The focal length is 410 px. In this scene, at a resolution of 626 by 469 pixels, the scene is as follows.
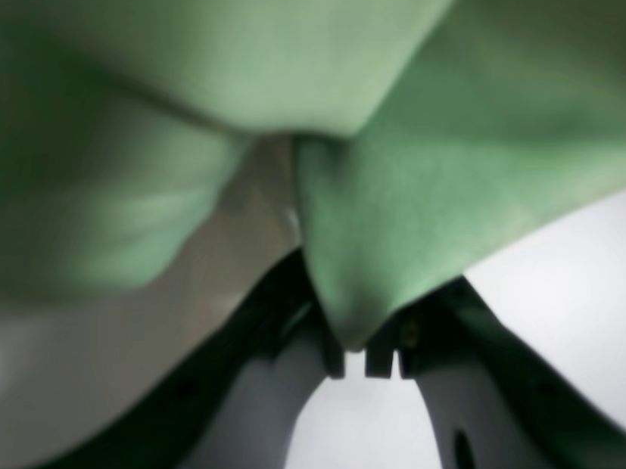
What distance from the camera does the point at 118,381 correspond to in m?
0.141

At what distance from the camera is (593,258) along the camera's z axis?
0.173 metres

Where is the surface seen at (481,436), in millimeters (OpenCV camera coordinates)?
(28, 33, 63)

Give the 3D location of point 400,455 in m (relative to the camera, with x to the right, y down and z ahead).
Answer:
(0.032, 0.080, 0.142)

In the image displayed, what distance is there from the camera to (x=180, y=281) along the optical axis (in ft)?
0.498

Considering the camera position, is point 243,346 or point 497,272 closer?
point 243,346

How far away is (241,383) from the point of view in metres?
0.065

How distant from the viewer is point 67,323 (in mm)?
146

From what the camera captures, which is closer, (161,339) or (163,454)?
(163,454)

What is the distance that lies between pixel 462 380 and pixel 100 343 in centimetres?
12.1

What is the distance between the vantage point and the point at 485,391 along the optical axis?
6.1 centimetres

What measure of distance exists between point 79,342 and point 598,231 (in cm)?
21.6

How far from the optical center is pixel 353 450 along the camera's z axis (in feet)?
0.463

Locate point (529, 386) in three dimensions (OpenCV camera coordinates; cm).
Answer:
(3.2, 2.3, 5.7)

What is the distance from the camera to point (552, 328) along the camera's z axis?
16.2cm

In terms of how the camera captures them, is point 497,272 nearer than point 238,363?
No

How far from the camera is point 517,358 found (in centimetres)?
6.2

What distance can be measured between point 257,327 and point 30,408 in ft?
0.350

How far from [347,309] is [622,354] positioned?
0.151 meters

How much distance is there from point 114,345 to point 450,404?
114 millimetres
